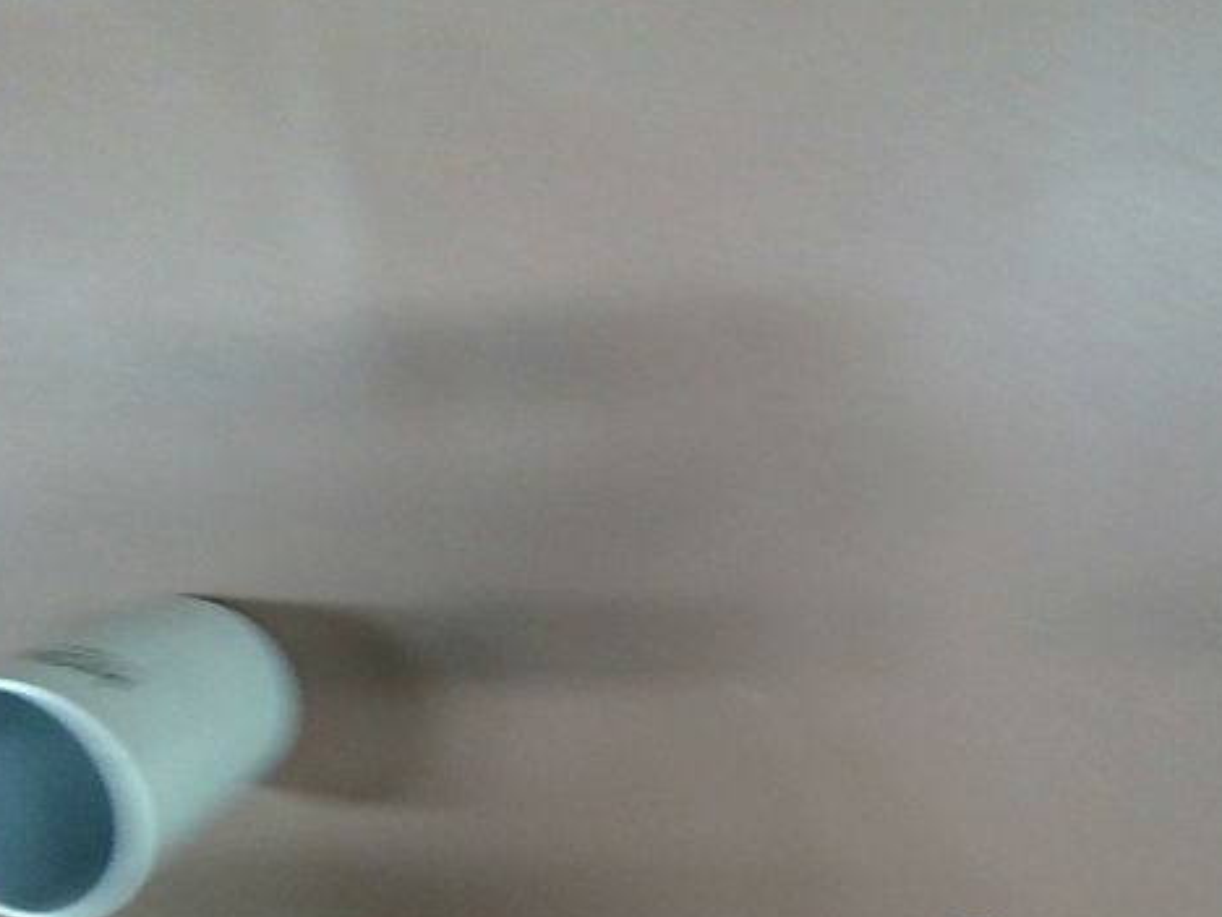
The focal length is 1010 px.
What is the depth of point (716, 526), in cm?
34.9
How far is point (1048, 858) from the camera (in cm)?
36.6
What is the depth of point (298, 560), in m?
0.374
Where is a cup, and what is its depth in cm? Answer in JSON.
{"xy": [45, 774], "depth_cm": 34.3}
